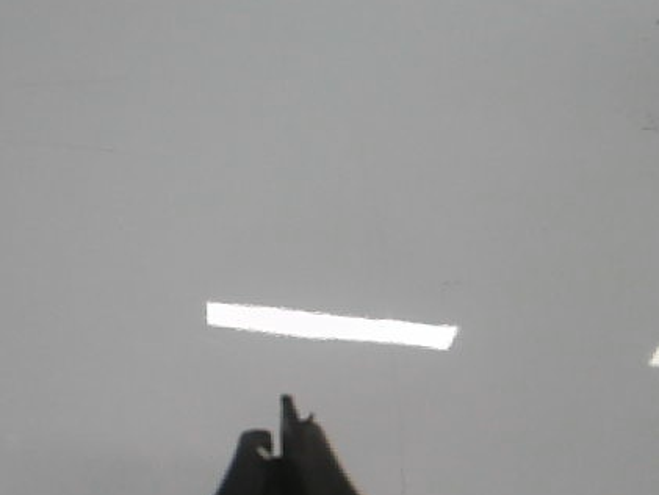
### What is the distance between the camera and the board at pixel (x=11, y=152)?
37.5 centimetres

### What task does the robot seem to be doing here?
It's not clear, but the gripper seems to be held in front of a mostly blank grey surface, perhaps to wipe it or write on it.

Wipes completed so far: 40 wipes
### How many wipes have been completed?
40 wipes

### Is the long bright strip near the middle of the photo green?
No, the bright strip is white.

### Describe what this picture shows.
A plain, glossy-looking grey surface has a long white strip that looks like a reflected light, with a few faint marks and the dark tips of a gripper at the bottom edge.

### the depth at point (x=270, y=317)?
37.4 centimetres

